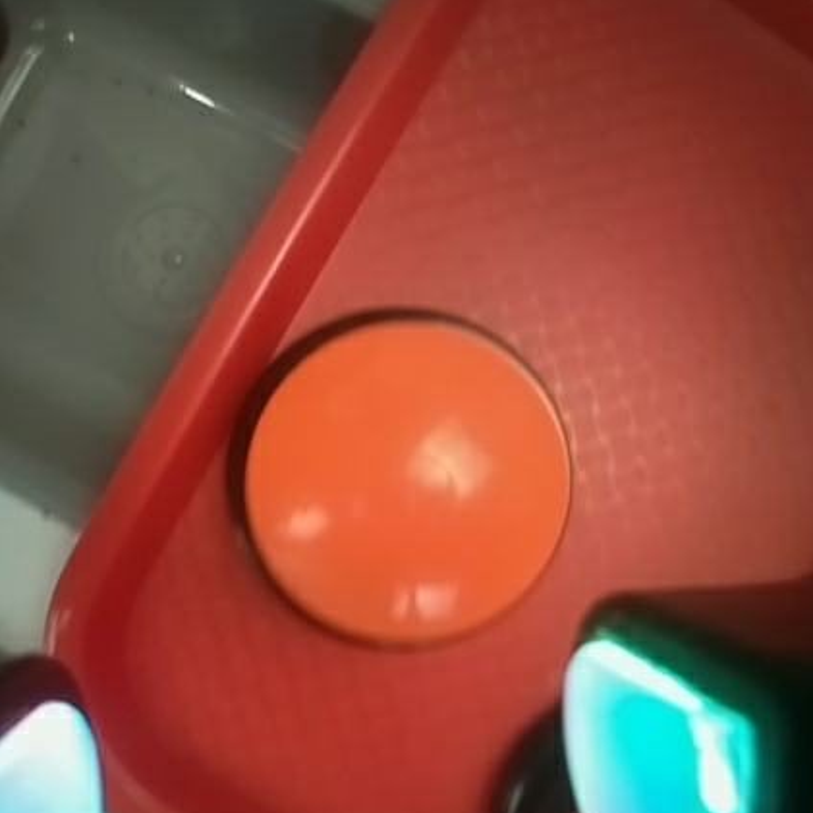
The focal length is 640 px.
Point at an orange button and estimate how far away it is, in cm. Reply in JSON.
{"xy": [404, 493], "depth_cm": 12.9}
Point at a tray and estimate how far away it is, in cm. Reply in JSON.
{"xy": [713, 219], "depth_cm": 16.0}
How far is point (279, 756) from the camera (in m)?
0.17
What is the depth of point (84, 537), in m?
0.15
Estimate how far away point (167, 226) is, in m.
0.17
